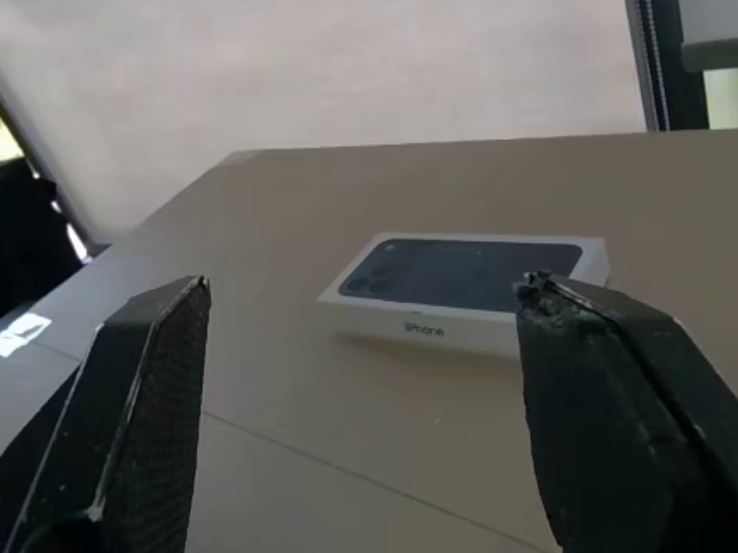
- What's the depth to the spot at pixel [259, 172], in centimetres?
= 81
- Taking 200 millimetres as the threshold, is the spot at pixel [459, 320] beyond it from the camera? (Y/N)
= Y.
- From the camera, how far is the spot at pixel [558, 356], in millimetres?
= 89
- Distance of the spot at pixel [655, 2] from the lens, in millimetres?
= 652
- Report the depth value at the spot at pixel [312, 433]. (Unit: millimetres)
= 425
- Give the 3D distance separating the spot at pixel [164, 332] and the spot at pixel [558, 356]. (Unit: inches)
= 2
